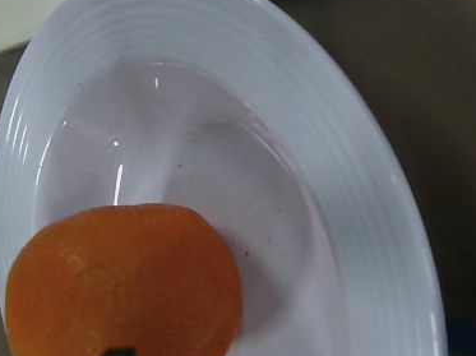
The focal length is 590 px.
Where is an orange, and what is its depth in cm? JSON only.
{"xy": [123, 304], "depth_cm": 16.9}
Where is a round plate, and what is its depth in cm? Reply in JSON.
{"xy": [370, 222], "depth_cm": 14.9}
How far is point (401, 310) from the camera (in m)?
0.146
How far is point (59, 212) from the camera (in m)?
0.260
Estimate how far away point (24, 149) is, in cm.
25.7
